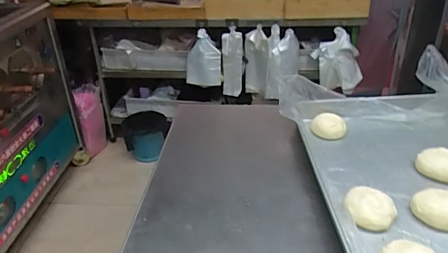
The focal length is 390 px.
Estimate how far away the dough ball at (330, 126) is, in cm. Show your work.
Opposite edges: (310, 126), (346, 126)
True span ≈ 8.4 cm
Span in pixels = 346 - 310 = 36 px
Distance from the camera = focal length · true span / span in pixels = 390 · 8.4 / 36 = 91.0 cm
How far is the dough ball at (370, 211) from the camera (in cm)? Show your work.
Opposite edges: (346, 208), (396, 208)
True span ≈ 8.5 cm
Span in pixels = 396 - 346 = 50 px
Distance from the camera = focal length · true span / span in pixels = 390 · 8.5 / 50 = 66.3 cm
